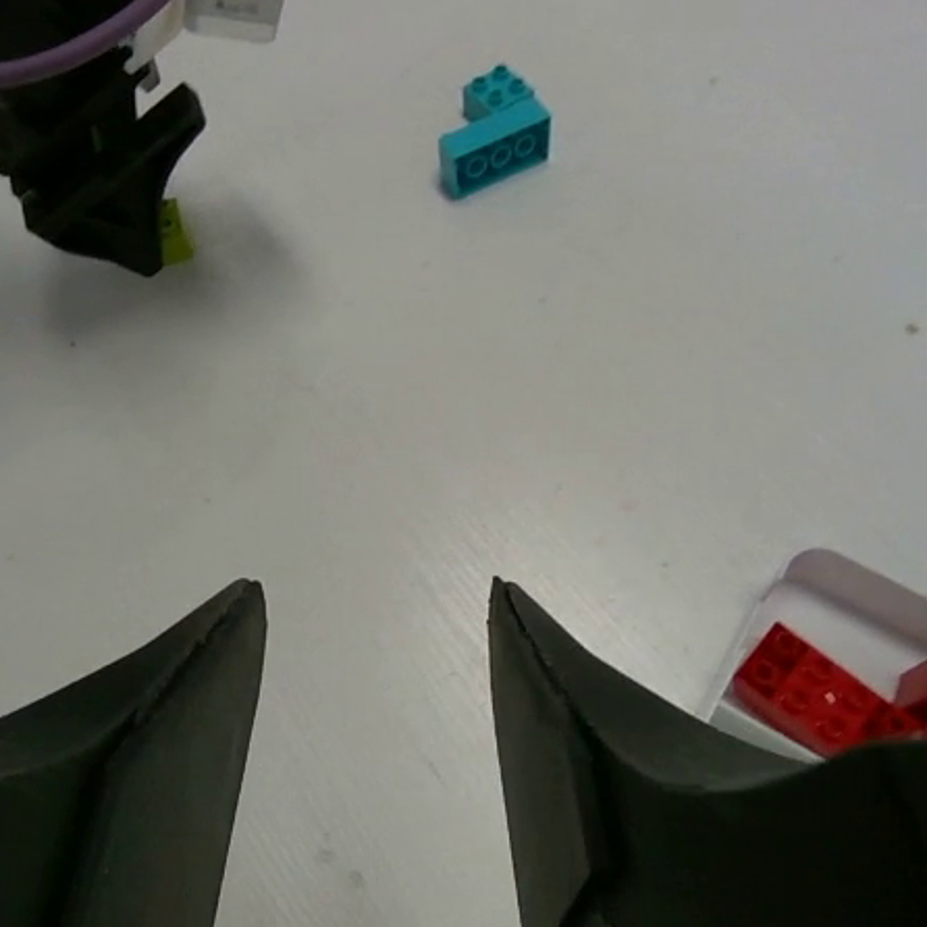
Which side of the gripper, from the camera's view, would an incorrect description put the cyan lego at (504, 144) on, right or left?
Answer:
left
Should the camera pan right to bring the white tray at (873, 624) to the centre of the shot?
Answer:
yes
